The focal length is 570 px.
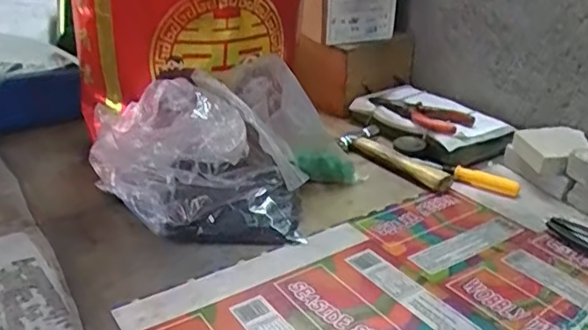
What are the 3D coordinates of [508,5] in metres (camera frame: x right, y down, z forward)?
(0.266, -0.198, 0.712)

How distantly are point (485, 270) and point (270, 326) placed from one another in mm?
197

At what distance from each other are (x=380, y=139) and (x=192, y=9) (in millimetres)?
289

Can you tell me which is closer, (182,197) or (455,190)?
(182,197)

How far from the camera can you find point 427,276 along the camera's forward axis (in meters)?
0.483

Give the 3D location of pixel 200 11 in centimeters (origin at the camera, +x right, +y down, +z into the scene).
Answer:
(-9.2, -15.1, 56.5)

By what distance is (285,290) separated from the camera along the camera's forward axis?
465 mm

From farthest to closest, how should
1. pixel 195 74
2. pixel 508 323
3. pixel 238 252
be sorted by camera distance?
pixel 195 74 → pixel 238 252 → pixel 508 323

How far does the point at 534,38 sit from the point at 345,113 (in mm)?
261

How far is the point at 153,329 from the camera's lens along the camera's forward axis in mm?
419

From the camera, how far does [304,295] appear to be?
45.9cm

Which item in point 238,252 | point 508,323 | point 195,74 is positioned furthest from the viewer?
point 195,74

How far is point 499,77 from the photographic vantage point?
0.750 meters

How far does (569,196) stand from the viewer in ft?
1.958

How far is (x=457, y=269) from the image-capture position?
49.5 cm

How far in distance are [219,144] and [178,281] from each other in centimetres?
13.0

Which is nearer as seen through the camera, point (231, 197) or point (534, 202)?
point (231, 197)

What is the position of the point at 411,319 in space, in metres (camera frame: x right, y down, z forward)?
(0.089, 0.117, 0.434)

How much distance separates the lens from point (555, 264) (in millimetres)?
503

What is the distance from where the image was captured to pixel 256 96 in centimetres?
64.1

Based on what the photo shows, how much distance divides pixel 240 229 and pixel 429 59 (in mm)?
465

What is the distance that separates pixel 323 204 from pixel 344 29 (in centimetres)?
31.2

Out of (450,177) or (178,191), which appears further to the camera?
(450,177)
